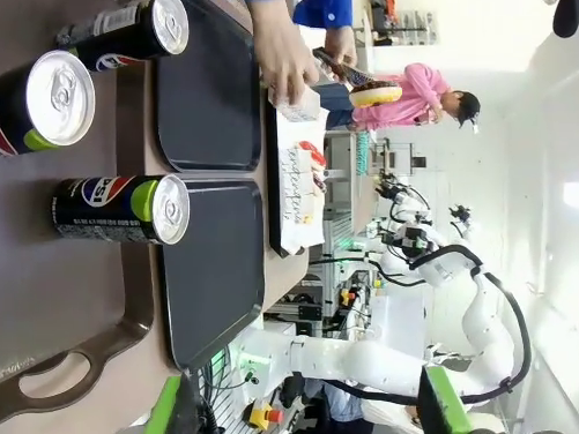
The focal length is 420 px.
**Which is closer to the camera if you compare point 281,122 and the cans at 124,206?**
The cans at 124,206, by the look of it.

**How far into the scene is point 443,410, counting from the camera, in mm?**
It's roughly 107 millimetres from the lens.

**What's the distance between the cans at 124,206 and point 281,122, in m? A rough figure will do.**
Roughly 0.61 metres in a straight line.

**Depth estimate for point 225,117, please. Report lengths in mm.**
About 667 millimetres.

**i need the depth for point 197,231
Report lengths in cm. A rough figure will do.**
The depth is 58 centimetres.

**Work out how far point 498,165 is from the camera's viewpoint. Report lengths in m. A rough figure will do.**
Around 4.29 metres.

